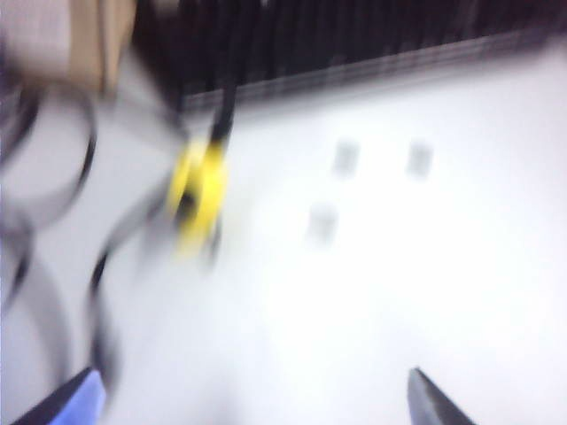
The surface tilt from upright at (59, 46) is 24°.
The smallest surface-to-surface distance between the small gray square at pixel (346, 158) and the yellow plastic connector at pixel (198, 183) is 0.093 m.
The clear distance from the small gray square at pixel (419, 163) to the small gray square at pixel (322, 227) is 0.075 m.
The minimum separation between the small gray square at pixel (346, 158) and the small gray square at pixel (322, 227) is 0.035 m.
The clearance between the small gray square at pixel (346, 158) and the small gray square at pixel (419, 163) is 0.036 m.
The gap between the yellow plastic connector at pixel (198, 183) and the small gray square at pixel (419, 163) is 0.144 m.
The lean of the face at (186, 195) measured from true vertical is 14°.
